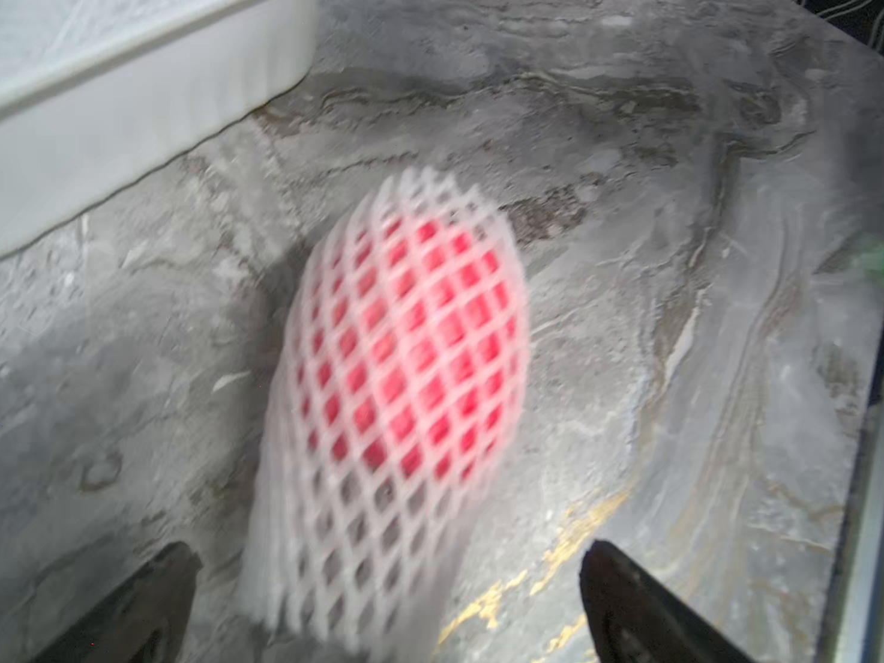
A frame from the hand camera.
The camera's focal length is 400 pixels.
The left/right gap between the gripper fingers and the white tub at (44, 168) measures 12.4 cm to the left.
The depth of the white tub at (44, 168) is 14.3 cm.
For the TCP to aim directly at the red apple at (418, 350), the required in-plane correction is 0.7 cm to the right and 3.4 cm up.
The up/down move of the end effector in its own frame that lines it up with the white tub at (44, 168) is 7.5 cm up.
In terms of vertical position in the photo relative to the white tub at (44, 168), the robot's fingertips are further down.
